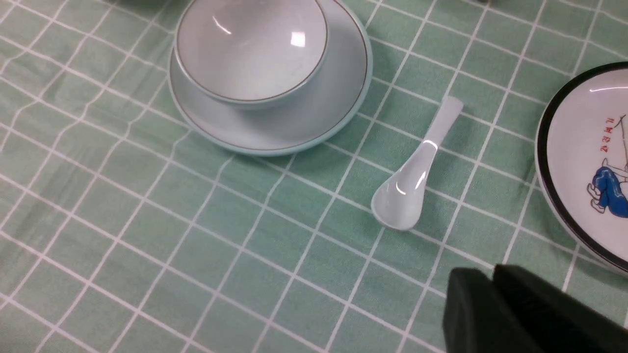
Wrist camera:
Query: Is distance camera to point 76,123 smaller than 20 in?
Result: Yep
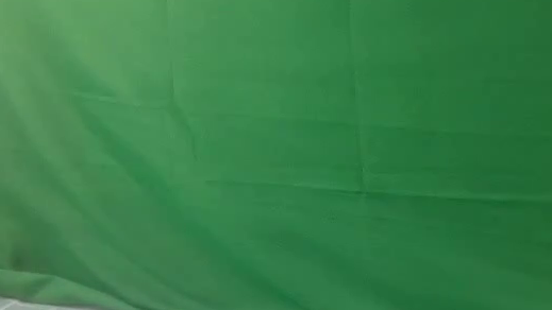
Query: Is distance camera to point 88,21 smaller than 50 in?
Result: Yep
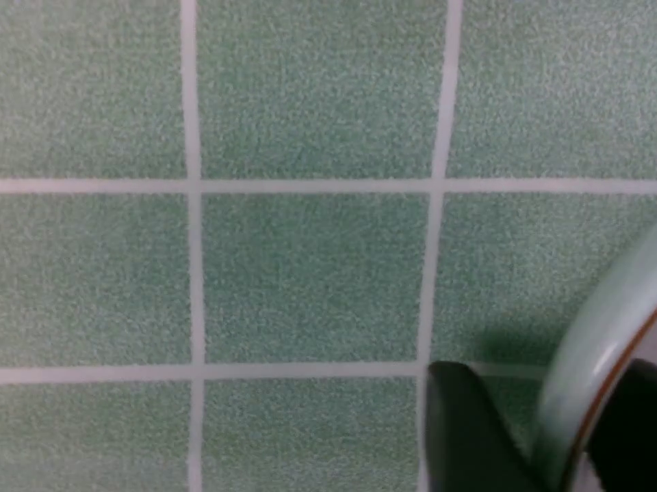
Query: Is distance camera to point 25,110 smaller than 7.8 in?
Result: Yep
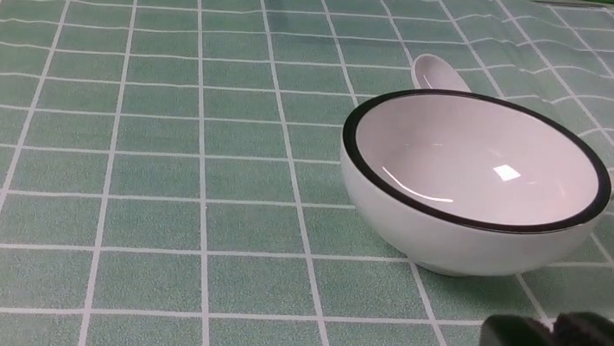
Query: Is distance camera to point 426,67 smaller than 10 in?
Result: Nope
